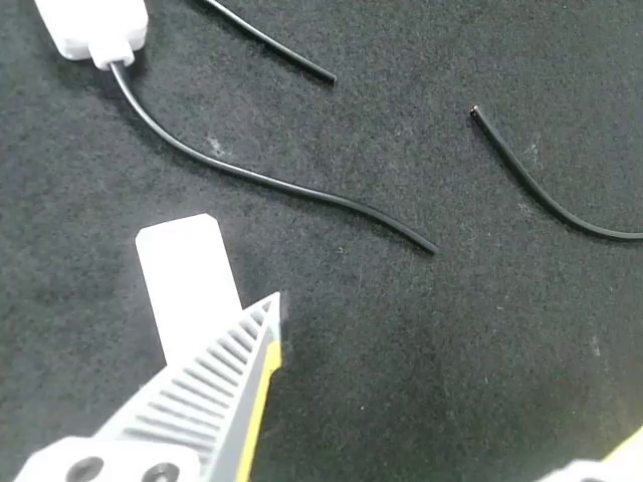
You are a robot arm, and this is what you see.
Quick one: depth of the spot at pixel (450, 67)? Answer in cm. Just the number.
21

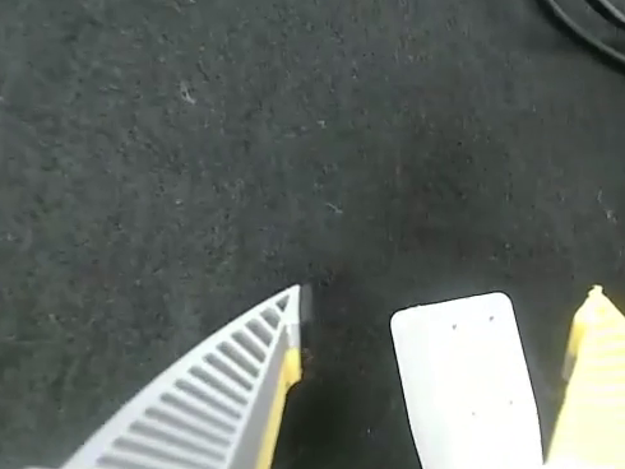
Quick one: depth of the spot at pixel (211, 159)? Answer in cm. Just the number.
16

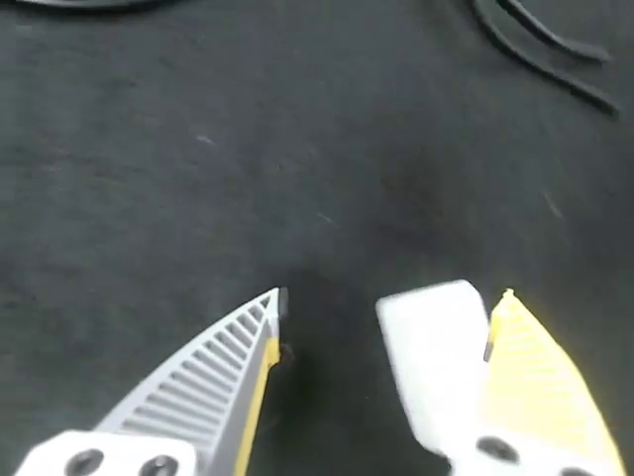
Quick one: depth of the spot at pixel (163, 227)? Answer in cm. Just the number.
15

